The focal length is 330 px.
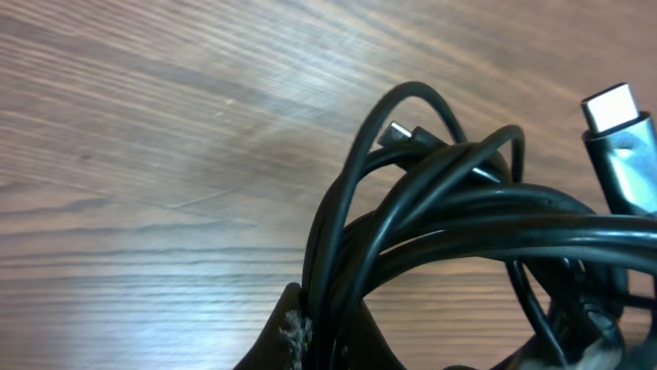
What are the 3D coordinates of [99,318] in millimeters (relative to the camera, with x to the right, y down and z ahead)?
(-158, 90, 226)

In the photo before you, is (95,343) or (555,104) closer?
(95,343)

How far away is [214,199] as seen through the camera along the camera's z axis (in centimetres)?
22.6

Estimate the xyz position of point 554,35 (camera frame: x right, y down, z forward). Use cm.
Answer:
(17.8, -11.8, 26.1)

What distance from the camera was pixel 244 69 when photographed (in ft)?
0.700

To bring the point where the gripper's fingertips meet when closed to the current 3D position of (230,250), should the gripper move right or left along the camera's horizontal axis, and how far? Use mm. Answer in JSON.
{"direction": "left", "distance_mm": 70}

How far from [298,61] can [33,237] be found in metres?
0.201

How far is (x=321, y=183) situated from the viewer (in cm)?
24.2

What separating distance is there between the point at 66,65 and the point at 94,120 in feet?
0.109

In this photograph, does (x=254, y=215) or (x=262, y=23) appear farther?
(x=254, y=215)

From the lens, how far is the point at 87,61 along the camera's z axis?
193 millimetres

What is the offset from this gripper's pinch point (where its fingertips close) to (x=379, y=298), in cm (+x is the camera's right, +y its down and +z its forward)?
(4.2, 5.9, 17.9)

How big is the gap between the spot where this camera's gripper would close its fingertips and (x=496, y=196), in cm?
5.9

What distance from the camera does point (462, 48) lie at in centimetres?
24.5

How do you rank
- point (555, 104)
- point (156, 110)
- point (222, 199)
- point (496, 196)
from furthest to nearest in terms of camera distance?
point (555, 104), point (222, 199), point (156, 110), point (496, 196)

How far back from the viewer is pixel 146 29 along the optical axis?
0.643 ft

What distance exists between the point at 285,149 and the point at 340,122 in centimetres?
4.3

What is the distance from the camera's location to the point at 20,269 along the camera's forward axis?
20.8 cm

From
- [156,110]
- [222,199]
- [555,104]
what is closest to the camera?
[156,110]

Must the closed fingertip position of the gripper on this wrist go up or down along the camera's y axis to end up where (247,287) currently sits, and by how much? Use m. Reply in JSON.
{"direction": "down", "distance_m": 0.041}

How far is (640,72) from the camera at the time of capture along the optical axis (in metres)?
0.287

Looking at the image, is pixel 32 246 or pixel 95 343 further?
pixel 95 343

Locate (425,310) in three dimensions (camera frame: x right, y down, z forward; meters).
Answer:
(0.083, 0.108, 0.288)

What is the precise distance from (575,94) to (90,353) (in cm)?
42.2

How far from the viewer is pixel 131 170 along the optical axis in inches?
8.29

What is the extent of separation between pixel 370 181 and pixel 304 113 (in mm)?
70

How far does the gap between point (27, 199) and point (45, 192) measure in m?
0.011
